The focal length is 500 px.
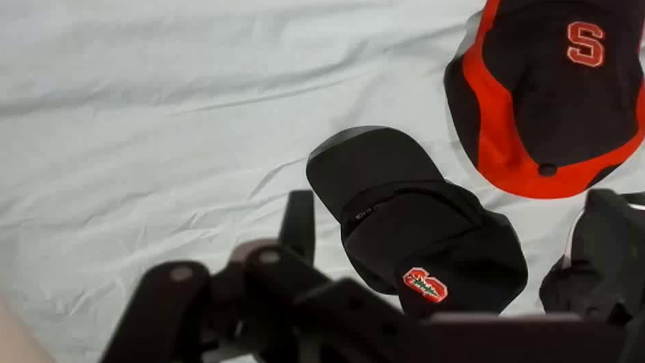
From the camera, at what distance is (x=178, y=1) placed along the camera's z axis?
536 millimetres

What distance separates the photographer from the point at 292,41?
0.535m

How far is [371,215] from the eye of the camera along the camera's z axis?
0.618 metres

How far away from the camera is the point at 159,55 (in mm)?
580

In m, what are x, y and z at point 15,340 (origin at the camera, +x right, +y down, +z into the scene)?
(-0.595, 0.308, 1.037)

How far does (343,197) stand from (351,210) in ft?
0.066

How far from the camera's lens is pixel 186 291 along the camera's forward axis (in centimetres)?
10.4

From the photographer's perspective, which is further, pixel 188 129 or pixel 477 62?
pixel 188 129

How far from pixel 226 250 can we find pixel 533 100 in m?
0.498

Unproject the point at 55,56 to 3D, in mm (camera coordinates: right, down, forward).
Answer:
(-316, -149, 612)

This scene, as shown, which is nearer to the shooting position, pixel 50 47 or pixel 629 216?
pixel 629 216

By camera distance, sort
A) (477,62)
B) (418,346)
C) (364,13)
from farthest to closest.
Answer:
(364,13), (477,62), (418,346)

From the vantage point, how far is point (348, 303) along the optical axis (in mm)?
92

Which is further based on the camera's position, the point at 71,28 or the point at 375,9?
the point at 71,28

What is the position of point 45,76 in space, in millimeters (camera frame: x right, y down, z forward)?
(-338, -129, 633)

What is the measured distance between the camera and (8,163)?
0.738 m

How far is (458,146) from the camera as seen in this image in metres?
0.567

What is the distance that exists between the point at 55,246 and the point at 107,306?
0.471ft

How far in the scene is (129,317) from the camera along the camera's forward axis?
98 millimetres

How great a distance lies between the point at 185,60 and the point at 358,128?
21.2 centimetres

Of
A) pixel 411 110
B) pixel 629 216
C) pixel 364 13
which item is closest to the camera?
pixel 629 216

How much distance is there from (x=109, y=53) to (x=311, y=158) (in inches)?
10.42

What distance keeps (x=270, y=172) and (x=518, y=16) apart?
0.354 m
